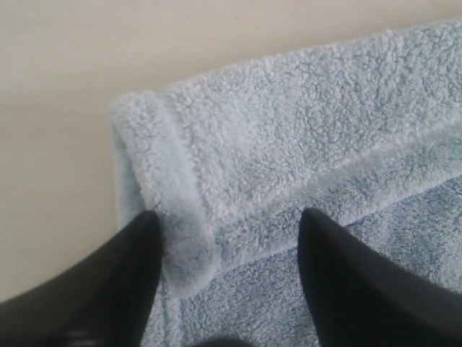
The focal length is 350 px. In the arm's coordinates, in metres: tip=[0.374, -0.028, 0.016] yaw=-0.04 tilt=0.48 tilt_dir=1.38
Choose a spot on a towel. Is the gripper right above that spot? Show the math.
Towel: at (345, 129)
Going straight down, the gripper lands at: (231, 247)
Error right in the picture ≈ 0.048 m
Error up in the picture ≈ 0.047 m
Picture right, in the arm's axes = (cos(yaw), sin(yaw)) = (cos(-0.04), sin(-0.04)) = (0.999, -0.040)
Picture up, in the arm's axes = (-sin(yaw), cos(yaw)) = (0.040, 0.999)
Move = error right × picture right + error up × picture up = 0.048 × (0.999, -0.040) + 0.047 × (0.040, 0.999) = (0.050, 0.045) m
Target = tip + move = (0.374, -0.028) + (0.050, 0.045) = (0.424, 0.017) m
Distance to move = √(0.050² + 0.045²) = 0.067 m
Lined up (within 0.02 m)? 0.067 ≥ 0.02, so no
